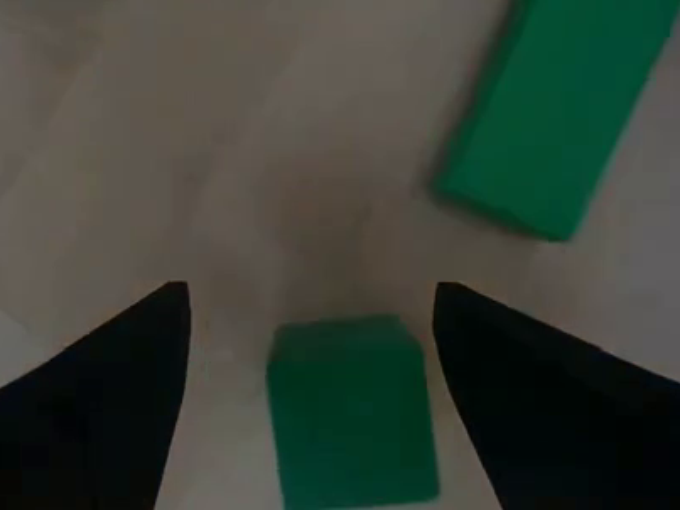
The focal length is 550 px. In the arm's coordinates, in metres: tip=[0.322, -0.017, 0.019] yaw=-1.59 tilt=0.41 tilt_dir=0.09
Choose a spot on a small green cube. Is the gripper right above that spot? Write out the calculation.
Small green cube: pixel (348, 407)
Where the gripper would land: (316, 296)
Error right in the image ≈ 0.004 m
Error up in the image ≈ -0.017 m
Image right, in the arm's axes = (cos(yaw), sin(yaw)) = (cos(-1.59), sin(-1.59)) = (-0.019, -1.000)
Image up, in the arm's axes = (-sin(yaw), cos(yaw)) = (1.000, -0.019)
Move = error right * image right + error up * image up = 0.004 * (-0.019, -1.000) + (-0.017) * (1.000, -0.019) = (-0.017, -0.004) m
New position = tip + move = (0.322, -0.017) + (-0.017, -0.004) = (0.305, -0.021) m
Length of the move = sqrt((-0.017)^2 + (-0.004)^2) = 0.017 m
Lined up (within 0.02 m)? 0.017 < 0.02, so yes
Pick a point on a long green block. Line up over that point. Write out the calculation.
Long green block: pixel (577, 71)
Where the gripper would land: (316, 296)
Error right in the image ≈ 0.054 m
Error up in the image ≈ 0.048 m
Image right, in the arm's axes = (cos(yaw), sin(yaw)) = (cos(-1.59), sin(-1.59)) = (-0.019, -1.000)
Image up, in the arm's axes = (-sin(yaw), cos(yaw)) = (1.000, -0.019)
Move = error right * image right + error up * image up = 0.054 * (-0.019, -1.000) + 0.048 * (1.000, -0.019) = (0.047, -0.055) m
New position = tip + move = (0.322, -0.017) + (0.047, -0.055) = (0.369, -0.072) m
Length of the move = sqrt(0.047^2 + (-0.055)^2) = 0.072 m
Lined up before moving (within 0.02 m)? 0.072 >= 0.02, so no
